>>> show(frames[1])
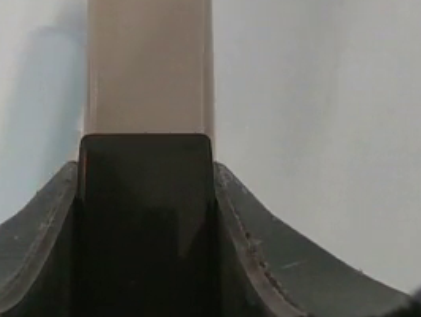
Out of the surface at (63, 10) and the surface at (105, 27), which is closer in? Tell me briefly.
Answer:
The surface at (105, 27).
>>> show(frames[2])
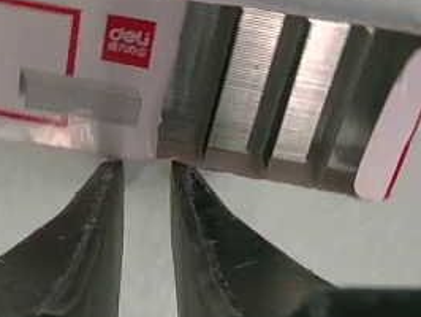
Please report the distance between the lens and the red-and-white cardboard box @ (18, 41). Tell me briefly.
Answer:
Roughly 118 mm from the viewpoint.
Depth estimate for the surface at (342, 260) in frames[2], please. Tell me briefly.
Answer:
Roughly 162 mm from the viewpoint.
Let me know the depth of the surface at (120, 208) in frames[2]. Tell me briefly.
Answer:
It's about 134 mm away.
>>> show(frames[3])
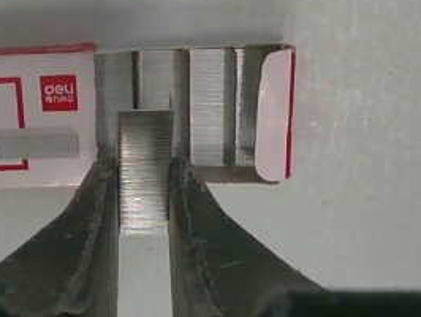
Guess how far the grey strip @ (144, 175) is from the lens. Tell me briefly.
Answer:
Approximately 165 mm.
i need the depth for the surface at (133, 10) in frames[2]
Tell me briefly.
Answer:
117 mm from the camera.
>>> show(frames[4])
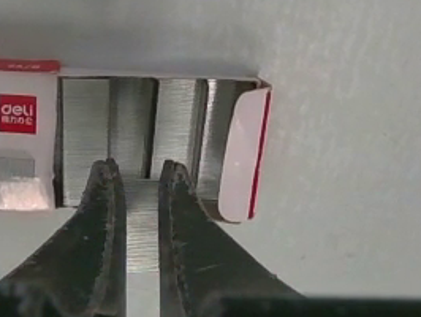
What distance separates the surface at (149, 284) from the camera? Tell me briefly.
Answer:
It's about 137 mm away.
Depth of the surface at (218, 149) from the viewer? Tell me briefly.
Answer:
162 mm from the camera.
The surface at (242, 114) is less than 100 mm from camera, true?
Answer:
no
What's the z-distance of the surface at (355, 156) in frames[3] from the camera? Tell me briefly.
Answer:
I'd estimate 186 mm.
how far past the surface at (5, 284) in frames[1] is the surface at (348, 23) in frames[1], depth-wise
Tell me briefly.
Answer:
176 mm.
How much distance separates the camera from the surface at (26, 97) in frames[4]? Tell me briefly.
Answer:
Estimated at 146 mm.
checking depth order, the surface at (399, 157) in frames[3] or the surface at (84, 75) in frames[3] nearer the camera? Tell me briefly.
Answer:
The surface at (84, 75) in frames[3], it seems.
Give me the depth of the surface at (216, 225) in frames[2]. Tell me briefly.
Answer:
Somewhere near 104 mm.
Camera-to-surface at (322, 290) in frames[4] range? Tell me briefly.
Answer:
Roughly 191 mm from the viewpoint.
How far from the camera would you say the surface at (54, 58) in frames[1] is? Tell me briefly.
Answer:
It's about 259 mm away.
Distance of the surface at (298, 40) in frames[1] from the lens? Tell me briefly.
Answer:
Approximately 261 mm.
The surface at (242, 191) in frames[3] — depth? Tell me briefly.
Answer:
187 mm, roughly.
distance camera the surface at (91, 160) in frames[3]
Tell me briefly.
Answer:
Close to 170 mm.
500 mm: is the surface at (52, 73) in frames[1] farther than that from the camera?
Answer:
no
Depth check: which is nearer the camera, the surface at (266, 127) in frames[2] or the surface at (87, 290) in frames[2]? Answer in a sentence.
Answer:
The surface at (87, 290) in frames[2] is closer to the camera.
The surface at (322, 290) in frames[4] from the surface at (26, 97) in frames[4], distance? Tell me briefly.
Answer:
Roughly 104 mm.
